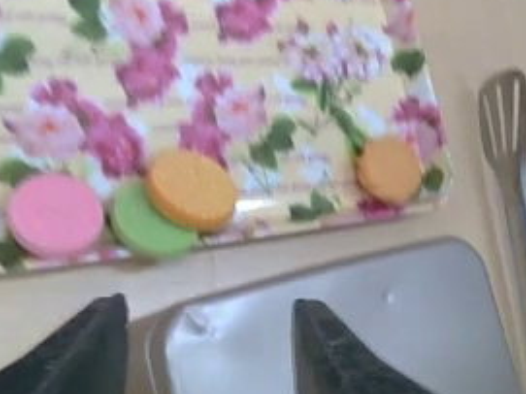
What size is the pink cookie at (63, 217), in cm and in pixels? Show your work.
Actual size ≈ 4.4 cm
Opposite edges: (6, 217), (103, 217)
Apparent size = 103 - 6 = 97 px
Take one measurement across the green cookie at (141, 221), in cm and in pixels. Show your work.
Actual size ≈ 4.3 cm
Opposite edges: (114, 195), (178, 257)
Apparent size = √((178 - 114)² + (257 - 195)²) = 89 px
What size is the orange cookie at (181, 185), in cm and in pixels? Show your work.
Actual size ≈ 4.7 cm
Opposite edges: (149, 169), (234, 211)
Apparent size = √((234 - 149)² + (211 - 169)²) = 95 px
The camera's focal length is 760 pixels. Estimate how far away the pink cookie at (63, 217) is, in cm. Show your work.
Distance from the camera = focal length × actual size / apparent size = 760 × 4.4 / 97 = 34.5 cm
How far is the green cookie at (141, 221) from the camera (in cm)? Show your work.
Distance from the camera = focal length × actual size / apparent size = 760 × 4.3 / 89 = 36.7 cm
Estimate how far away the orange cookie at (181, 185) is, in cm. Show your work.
Distance from the camera = focal length × actual size / apparent size = 760 × 4.7 / 95 = 37.6 cm
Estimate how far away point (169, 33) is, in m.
0.413
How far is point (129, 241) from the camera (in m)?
0.358
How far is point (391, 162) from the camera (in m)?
0.442
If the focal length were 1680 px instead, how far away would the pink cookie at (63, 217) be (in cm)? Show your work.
Distance from the camera = focal length × actual size / apparent size = 1680 × 4.4 / 97 = 76.2 cm
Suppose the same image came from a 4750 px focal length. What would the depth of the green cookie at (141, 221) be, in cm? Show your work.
Distance from the camera = focal length × actual size / apparent size = 4750 × 4.3 / 89 = 229.5 cm
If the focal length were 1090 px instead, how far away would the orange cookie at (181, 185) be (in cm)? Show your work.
Distance from the camera = focal length × actual size / apparent size = 1090 × 4.7 / 95 = 53.9 cm
